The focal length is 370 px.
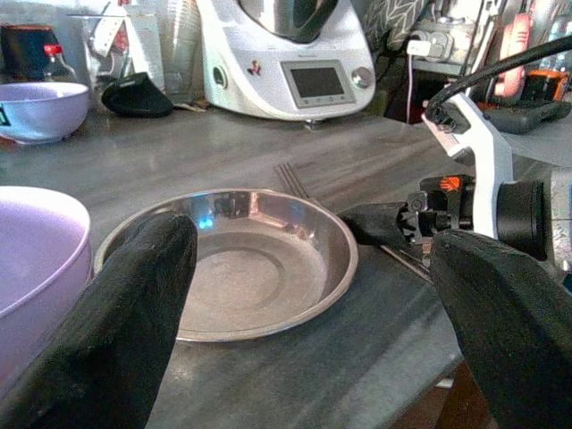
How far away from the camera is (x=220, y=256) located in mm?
263

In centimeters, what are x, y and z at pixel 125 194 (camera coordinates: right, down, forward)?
(-16.4, -1.8, 35.7)

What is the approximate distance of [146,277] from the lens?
0.222ft

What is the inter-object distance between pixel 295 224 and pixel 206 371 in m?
0.134

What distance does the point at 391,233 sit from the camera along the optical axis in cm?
24.8

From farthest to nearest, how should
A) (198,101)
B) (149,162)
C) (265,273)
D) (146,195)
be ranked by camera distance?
1. (198,101)
2. (149,162)
3. (146,195)
4. (265,273)

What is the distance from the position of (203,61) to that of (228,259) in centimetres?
49.2

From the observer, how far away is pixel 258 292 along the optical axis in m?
0.235

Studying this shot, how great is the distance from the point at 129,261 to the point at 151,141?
0.478m

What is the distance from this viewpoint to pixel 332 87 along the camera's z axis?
2.005 ft

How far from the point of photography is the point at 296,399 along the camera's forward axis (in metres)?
0.173

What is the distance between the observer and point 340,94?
0.614 meters

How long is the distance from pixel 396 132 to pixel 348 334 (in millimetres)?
451

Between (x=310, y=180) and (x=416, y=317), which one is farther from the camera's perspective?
(x=310, y=180)

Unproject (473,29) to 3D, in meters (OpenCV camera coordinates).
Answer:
(0.373, -0.374, 0.733)

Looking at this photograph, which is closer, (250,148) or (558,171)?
(558,171)

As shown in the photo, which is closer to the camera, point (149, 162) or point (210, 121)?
point (149, 162)

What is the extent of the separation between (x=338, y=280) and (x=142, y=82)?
52.2 cm

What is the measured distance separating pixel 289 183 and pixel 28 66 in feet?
1.481

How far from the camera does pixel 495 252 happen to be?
0.078 meters

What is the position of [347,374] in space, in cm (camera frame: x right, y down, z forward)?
(2.9, 8.4, 18.6)

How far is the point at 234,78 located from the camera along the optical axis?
545mm

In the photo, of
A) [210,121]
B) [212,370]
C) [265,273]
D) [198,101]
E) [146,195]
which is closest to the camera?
[212,370]
